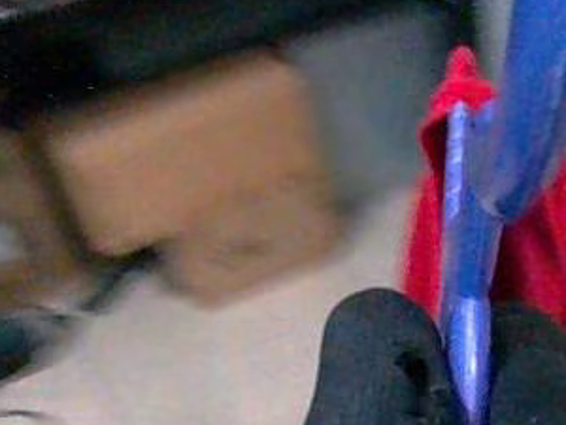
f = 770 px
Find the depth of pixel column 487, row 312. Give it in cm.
7.8 cm
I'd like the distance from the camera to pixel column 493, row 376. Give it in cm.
7.4 cm
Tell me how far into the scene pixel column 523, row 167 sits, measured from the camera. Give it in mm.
65 mm
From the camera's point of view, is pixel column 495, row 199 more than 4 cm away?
Yep
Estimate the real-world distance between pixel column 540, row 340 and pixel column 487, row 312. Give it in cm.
0.6 cm
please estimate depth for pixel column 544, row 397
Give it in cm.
6.8 cm
